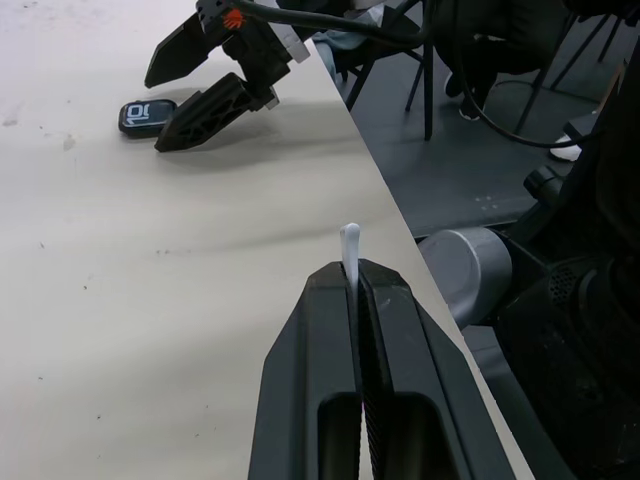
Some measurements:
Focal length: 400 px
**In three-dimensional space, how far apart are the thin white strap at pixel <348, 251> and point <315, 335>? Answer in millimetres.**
30

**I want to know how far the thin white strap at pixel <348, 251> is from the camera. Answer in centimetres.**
9.2

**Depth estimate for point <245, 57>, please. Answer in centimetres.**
26.0

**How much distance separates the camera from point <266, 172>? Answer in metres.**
0.274

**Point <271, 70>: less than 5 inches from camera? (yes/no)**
no

